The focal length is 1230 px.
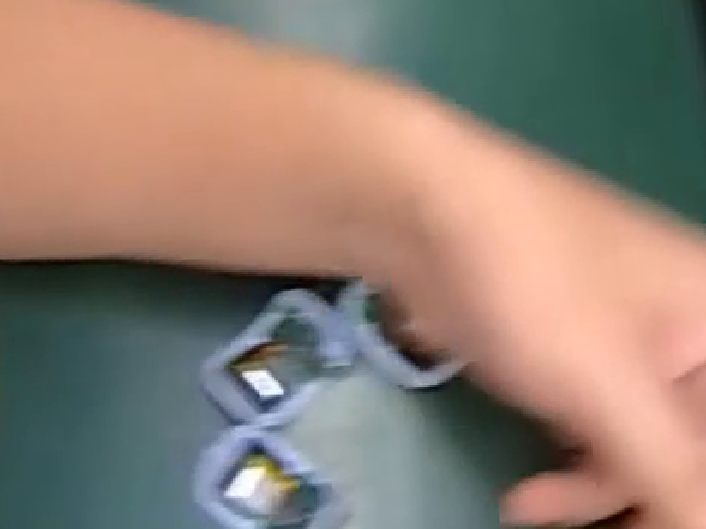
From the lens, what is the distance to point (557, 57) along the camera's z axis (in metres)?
0.537

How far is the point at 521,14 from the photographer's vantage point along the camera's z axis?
0.533 m

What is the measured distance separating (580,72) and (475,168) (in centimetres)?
22.9

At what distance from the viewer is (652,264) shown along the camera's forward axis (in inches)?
12.40

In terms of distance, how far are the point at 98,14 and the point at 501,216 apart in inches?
5.58

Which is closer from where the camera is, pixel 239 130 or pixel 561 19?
pixel 239 130

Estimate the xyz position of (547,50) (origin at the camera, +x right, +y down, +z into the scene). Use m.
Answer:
(0.085, -0.094, 0.537)

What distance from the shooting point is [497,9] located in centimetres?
53.3

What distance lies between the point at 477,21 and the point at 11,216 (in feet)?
0.793

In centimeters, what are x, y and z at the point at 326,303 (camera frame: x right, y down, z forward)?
(-0.9, 1.3, 39.6)

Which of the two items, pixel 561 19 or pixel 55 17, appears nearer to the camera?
pixel 55 17

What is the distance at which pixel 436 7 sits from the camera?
0.538m

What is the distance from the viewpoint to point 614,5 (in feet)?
1.715

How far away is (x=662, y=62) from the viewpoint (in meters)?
0.527

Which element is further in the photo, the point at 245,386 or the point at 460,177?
the point at 245,386

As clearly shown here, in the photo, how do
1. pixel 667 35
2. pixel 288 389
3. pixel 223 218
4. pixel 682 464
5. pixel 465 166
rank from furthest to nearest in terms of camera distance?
1. pixel 667 35
2. pixel 288 389
3. pixel 223 218
4. pixel 465 166
5. pixel 682 464

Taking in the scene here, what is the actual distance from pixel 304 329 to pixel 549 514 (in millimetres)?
109

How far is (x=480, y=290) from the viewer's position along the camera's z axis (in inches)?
12.48

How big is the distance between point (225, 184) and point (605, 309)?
0.378 ft

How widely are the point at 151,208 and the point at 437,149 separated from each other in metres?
0.093

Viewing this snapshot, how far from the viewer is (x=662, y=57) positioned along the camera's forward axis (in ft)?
1.726

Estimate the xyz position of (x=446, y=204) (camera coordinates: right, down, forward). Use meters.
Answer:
(0.024, -0.016, 0.321)

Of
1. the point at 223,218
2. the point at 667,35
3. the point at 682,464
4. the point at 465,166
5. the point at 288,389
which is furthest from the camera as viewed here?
the point at 667,35
